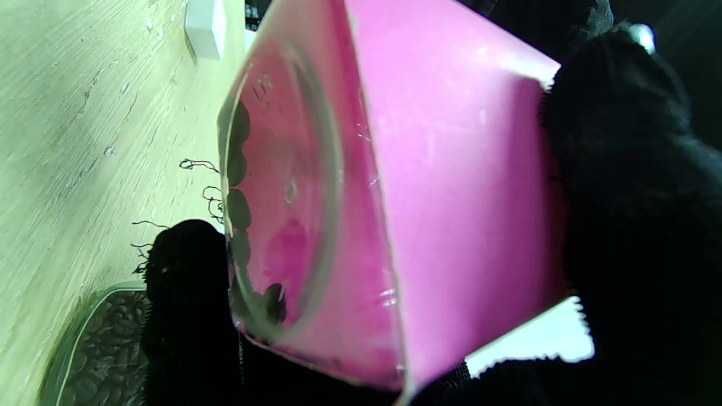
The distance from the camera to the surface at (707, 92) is 83.0 inches.
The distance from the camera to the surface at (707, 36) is 78.7 inches.
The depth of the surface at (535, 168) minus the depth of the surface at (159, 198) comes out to -8.4 inches.
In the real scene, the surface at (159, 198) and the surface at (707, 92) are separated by 130.5 inches, point to point.
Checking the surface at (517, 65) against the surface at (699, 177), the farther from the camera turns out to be the surface at (517, 65).
